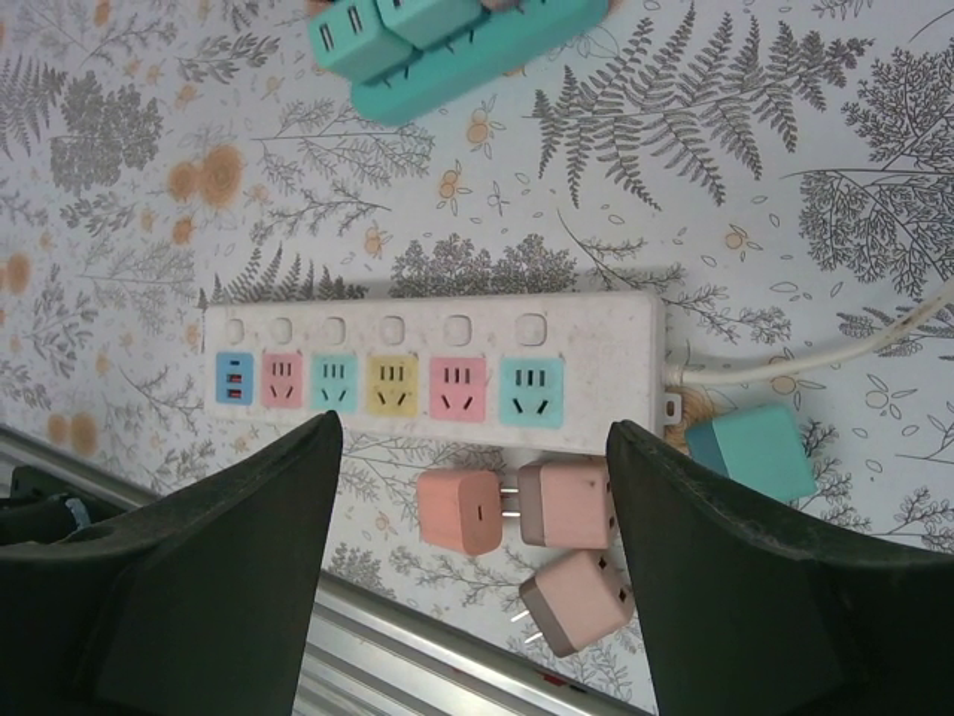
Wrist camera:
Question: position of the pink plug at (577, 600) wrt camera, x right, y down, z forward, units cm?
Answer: 4.8, 12.0, 28.7

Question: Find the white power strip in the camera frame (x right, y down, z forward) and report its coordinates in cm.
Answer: 1.6, 0.8, 29.8

